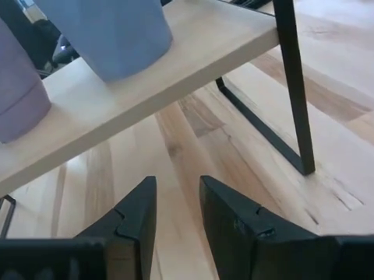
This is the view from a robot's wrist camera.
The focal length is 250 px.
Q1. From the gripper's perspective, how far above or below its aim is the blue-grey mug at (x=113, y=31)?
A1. up: 0.066 m

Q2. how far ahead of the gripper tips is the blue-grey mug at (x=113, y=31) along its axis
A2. 0.095 m

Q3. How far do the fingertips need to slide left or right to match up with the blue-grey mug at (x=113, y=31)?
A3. left: 0.038 m

